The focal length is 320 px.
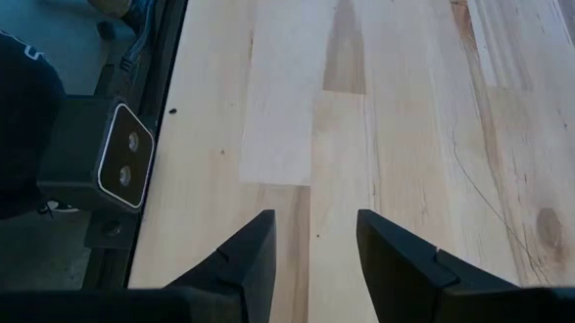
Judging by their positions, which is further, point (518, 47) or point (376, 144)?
point (518, 47)

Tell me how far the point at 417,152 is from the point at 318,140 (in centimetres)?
6.7

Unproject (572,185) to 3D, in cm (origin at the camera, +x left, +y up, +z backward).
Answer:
(-19.4, -1.6, -21.0)

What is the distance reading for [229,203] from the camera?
18.5 centimetres

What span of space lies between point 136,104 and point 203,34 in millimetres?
71

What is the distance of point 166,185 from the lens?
0.186m

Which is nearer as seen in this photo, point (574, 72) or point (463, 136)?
point (463, 136)

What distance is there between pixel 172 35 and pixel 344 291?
203mm

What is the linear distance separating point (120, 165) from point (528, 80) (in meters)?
0.288

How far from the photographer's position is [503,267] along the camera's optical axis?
185 millimetres

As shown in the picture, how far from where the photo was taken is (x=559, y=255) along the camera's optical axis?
0.626 feet

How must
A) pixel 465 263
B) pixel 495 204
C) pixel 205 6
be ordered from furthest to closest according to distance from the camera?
pixel 205 6 > pixel 495 204 > pixel 465 263

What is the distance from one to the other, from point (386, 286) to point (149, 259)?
13.6cm

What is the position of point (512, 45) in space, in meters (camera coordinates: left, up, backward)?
(-0.183, 0.094, -0.253)

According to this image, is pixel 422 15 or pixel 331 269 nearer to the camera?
pixel 331 269

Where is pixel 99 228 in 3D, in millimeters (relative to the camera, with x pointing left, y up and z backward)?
(100, -36, -169)

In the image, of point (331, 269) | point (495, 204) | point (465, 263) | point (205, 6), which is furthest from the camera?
point (205, 6)

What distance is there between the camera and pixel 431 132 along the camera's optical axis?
0.216 meters

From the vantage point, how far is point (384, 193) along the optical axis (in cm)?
19.6

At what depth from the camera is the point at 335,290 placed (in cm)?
17.3

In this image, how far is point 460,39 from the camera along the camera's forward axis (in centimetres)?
25.0

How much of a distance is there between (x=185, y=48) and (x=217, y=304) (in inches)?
8.43

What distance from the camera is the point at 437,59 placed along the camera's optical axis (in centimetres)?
24.0
